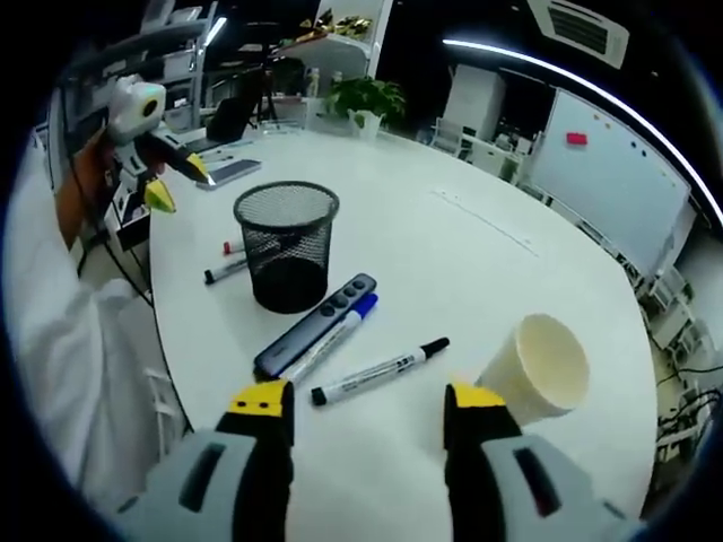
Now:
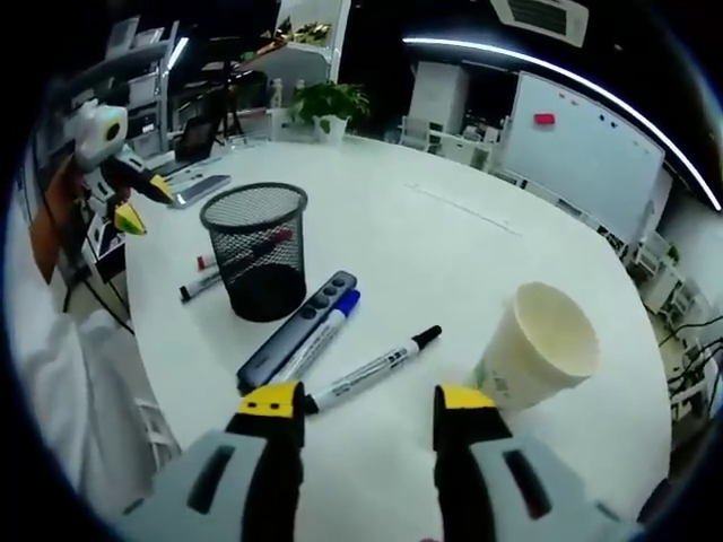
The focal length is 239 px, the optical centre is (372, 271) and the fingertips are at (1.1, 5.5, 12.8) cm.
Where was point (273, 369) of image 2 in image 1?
[289, 360]
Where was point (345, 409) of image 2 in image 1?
[352, 405]
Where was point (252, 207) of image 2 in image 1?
[285, 206]
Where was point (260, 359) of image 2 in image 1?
[278, 349]
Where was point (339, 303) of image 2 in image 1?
[357, 304]
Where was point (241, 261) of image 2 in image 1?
[267, 251]
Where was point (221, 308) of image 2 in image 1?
[244, 295]
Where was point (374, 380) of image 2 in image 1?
[381, 381]
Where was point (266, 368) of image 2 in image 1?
[282, 358]
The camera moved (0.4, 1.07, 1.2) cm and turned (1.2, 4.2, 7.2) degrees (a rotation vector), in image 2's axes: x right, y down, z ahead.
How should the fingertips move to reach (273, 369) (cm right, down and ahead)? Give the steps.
Match in image 1: (289, 360)
Lens distortion: too large to triangulate
Estimated depth ≈ 15.2 cm
Right of the camera ≈ -7.1 cm
Down from the camera ≈ 7.1 cm
From the fingertips = (right, down, depth) − fingertips = (-7.1, 7.1, 15.2) − (1.1, 5.5, 12.8) = (-8.2, 1.6, 2.4) cm
If I closed now, would that point be between the fingertips? no
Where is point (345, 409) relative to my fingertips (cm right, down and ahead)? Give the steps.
Match in image 1: (352, 405)
Lens distortion: too large to triangulate
Estimated depth ≈ 14.7 cm
Right of the camera ≈ -1.9 cm
Down from the camera ≈ 9.7 cm
From the fingertips = (right, down, depth) − fingertips = (-1.9, 9.7, 14.7) − (1.1, 5.5, 12.8) = (-3.0, 4.2, 1.9) cm
If I closed now, would that point be between the fingertips? no
